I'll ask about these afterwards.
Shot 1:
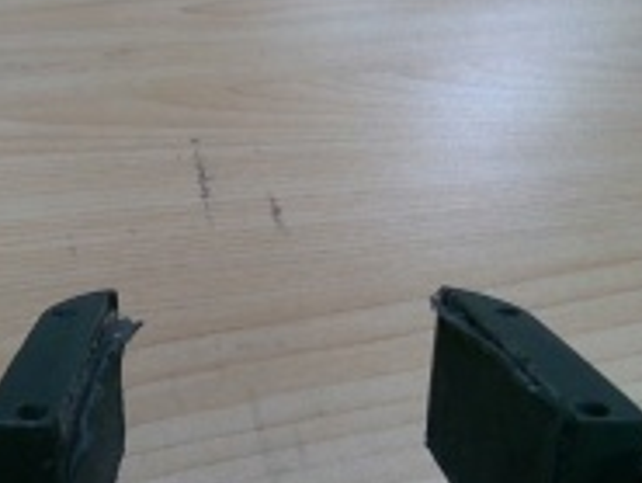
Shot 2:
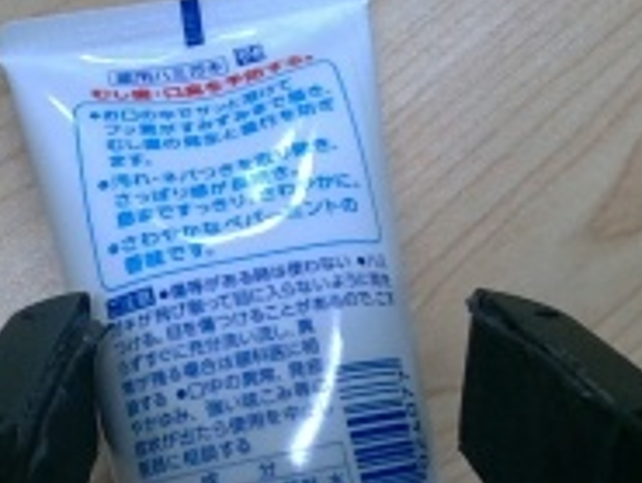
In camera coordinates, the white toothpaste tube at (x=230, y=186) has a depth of 11 cm.
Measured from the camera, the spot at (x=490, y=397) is 10 cm away.
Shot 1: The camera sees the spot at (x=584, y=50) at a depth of 32 cm.
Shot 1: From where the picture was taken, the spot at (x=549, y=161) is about 27 cm away.
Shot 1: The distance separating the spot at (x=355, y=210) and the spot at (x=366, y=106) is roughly 5 cm.
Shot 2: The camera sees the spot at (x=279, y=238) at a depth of 11 cm.
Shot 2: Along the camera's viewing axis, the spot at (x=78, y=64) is 12 cm out.
